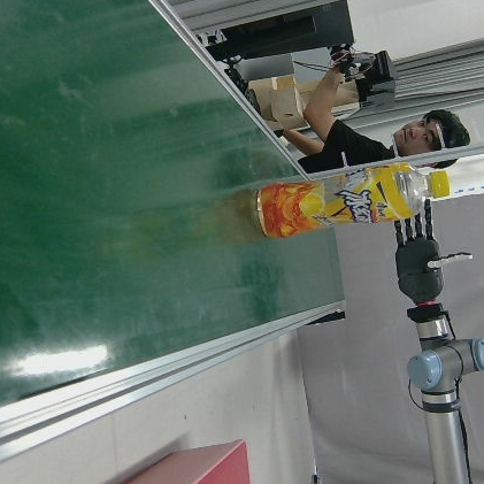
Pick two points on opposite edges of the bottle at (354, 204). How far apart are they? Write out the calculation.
True size ≈ 6.2 cm
Opposite edges: (349, 173), (357, 222)
Size in the image = √((357 − 349)² + (222 − 173)²) = 50 px
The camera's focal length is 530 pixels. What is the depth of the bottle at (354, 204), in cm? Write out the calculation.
Distance from the camera = focal length × true size / size in the image = 530 × 6.2 / 50 = 65.7 cm
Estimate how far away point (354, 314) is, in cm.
174.3
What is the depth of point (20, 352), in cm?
20.2
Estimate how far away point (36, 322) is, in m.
0.213
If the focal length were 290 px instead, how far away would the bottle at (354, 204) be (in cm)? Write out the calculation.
Distance from the camera = focal length × true size / size in the image = 290 × 6.2 / 50 = 36.0 cm
